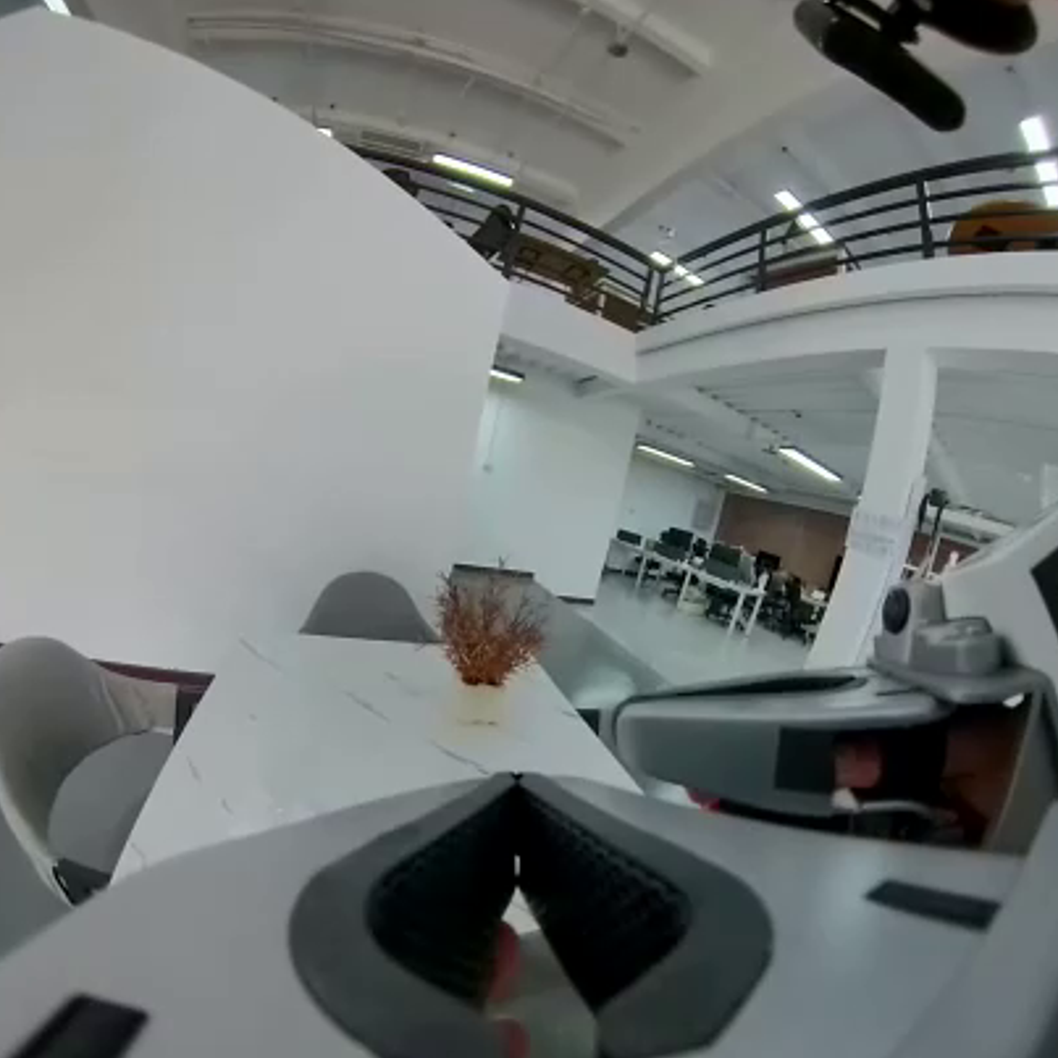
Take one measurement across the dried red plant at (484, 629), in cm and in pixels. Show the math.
True size ≈ 16.7 cm
Endpoints: (442, 635), (541, 623)
Size in pixels = √((541 - 442)² + (635 - 623)²) = 100 px
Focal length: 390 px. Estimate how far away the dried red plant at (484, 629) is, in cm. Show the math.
Distance from the camera = focal length × true size / size in pixels = 390 × 16.7 / 100 = 65.1 cm
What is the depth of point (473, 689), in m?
0.663
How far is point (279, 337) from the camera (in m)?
1.307
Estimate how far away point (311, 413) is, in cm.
142.8
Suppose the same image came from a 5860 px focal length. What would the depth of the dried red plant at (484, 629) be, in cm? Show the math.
Distance from the camera = focal length × true size / size in pixels = 5860 × 16.7 / 100 = 978.6 cm
